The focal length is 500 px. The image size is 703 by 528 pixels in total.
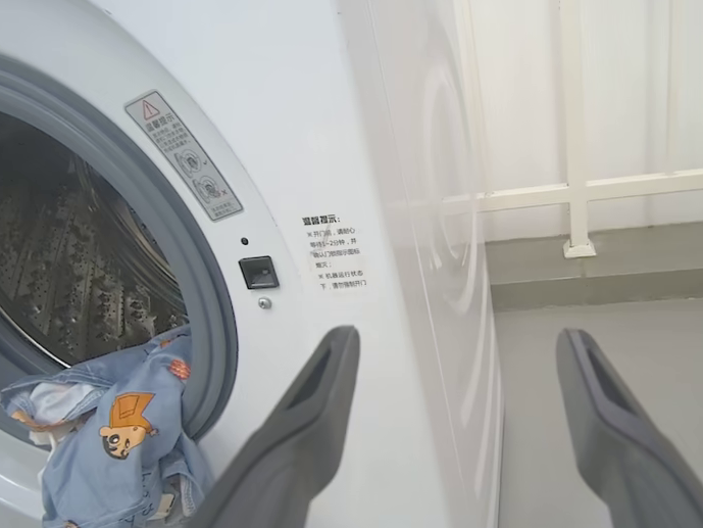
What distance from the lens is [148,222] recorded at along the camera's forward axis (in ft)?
1.15

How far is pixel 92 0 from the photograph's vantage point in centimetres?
28.5

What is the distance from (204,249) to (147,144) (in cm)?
7.1

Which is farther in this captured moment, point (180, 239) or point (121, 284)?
point (121, 284)

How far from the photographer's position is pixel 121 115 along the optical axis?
329 mm

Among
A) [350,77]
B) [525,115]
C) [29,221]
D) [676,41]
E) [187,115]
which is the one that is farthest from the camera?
[525,115]

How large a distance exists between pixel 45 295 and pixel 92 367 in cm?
27.0

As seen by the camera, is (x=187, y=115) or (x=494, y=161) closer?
(x=187, y=115)

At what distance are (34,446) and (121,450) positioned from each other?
158 millimetres

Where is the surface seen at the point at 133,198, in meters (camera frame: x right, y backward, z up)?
(-0.134, -0.345, 0.040)

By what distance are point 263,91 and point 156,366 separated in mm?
252

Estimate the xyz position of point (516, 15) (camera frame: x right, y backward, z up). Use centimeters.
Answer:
(34.9, -105.2, 52.7)

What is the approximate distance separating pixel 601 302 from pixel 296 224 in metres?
0.98

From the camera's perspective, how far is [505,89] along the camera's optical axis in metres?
1.12

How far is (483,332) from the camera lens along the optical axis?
0.63 m

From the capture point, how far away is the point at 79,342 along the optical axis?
660 millimetres

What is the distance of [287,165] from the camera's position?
28.8cm

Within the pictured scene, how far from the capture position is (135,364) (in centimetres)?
49.6

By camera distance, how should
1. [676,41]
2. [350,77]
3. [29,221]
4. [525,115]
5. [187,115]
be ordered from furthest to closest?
[525,115]
[676,41]
[29,221]
[187,115]
[350,77]

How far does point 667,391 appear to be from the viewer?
765 mm

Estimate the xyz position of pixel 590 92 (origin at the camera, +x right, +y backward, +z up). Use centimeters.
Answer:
(52.9, -106.9, 38.6)

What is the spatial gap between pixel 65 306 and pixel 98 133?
44.2 cm
